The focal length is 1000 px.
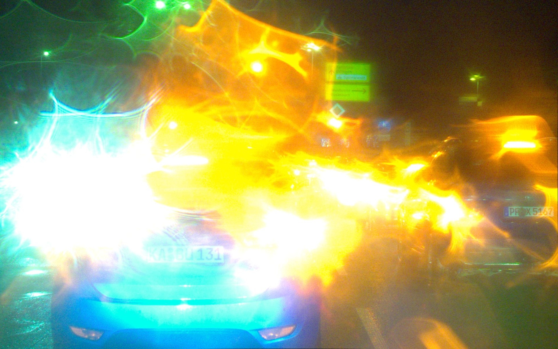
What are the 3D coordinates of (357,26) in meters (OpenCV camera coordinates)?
(4.06, -7.19, 50.04)

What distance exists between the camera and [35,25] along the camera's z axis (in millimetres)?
15712

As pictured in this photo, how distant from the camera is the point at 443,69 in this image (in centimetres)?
4607

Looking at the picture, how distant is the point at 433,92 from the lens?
152 feet

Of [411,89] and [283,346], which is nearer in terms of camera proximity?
[283,346]

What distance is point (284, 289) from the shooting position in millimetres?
6108

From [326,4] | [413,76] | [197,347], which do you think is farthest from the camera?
[326,4]

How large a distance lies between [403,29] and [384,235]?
105 ft

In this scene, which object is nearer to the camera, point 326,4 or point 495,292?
point 495,292

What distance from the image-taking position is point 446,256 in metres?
10.3

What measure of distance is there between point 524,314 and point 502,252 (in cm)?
66

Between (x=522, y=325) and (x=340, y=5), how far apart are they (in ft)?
137

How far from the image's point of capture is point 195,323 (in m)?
6.02

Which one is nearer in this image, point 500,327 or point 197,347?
point 197,347

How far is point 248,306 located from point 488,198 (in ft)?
15.8

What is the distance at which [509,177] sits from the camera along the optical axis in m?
10.2

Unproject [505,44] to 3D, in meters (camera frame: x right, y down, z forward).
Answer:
(11.11, -6.13, 48.38)

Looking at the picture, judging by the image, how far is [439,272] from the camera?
10.3 meters

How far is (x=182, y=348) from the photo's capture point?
602cm

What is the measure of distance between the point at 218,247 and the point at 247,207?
30 centimetres

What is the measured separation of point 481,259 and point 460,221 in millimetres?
464

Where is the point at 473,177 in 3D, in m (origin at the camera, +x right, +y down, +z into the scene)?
(2.03, 0.07, 10.30)

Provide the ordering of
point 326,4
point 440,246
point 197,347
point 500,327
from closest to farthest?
point 197,347
point 500,327
point 440,246
point 326,4
